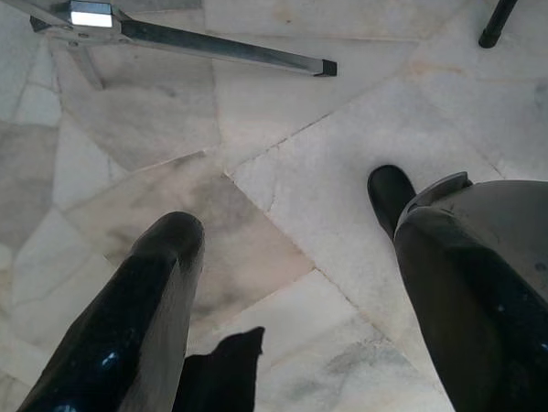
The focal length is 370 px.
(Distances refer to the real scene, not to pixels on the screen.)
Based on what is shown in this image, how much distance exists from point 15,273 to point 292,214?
2.000 ft

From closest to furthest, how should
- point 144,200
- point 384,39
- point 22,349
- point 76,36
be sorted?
1. point 76,36
2. point 384,39
3. point 144,200
4. point 22,349

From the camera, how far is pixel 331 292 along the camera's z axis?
0.645 meters

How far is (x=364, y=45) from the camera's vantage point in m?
0.580

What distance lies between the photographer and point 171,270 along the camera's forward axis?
69mm

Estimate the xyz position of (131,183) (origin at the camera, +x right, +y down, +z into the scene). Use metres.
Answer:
(-0.263, -0.041, 0.680)

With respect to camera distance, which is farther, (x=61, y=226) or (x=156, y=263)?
(x=61, y=226)

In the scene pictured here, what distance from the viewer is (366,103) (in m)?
0.593

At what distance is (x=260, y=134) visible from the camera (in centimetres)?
62.4

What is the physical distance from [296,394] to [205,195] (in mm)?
412

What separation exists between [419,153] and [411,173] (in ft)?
0.112

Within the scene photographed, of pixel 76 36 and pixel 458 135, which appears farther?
pixel 458 135

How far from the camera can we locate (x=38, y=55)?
674 mm

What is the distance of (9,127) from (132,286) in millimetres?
832

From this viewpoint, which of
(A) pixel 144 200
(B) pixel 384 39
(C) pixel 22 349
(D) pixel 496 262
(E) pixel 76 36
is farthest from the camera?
(C) pixel 22 349

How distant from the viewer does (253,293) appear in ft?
2.205

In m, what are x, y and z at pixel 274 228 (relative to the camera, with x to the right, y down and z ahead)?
(0.002, 0.040, 0.645)

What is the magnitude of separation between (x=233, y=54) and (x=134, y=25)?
127mm

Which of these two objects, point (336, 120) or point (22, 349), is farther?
point (22, 349)

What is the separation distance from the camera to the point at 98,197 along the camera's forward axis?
2.289 ft

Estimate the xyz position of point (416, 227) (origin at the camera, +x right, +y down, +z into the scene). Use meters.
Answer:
(0.035, 0.005, 0.090)

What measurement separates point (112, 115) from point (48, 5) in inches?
15.18

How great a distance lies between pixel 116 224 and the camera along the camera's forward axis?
700mm
